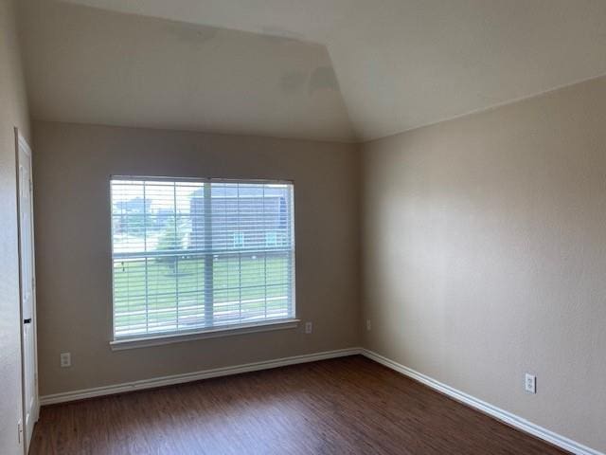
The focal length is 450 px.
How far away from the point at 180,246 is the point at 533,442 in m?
3.16

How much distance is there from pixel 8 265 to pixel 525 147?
3223 mm

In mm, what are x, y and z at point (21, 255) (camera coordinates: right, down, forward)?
(-1672, 166, 2682)

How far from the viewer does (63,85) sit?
11.3 ft

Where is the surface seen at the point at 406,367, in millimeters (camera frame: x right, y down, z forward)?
(989, 1332, 4309)

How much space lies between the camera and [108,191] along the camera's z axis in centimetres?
386

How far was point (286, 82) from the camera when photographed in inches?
157

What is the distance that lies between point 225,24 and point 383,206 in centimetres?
229

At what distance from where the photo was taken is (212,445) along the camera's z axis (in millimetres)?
3018

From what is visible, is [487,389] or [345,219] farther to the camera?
[345,219]

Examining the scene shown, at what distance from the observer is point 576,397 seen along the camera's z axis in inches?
111

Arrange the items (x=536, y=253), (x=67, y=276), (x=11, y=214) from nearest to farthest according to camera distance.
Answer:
(x=11, y=214)
(x=536, y=253)
(x=67, y=276)

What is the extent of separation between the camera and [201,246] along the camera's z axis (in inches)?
168

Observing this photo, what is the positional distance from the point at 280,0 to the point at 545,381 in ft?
10.1

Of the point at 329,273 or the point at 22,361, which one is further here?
the point at 329,273

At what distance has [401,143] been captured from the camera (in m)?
4.32

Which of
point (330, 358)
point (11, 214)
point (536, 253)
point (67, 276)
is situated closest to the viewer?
point (11, 214)

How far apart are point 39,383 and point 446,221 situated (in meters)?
3.58

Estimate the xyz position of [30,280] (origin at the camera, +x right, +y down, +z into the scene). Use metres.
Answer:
(-2.00, 0.39, 3.32)

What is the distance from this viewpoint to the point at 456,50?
10.0 ft

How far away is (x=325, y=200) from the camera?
4812mm

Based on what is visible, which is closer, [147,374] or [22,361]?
[22,361]

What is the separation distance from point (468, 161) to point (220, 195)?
7.36ft
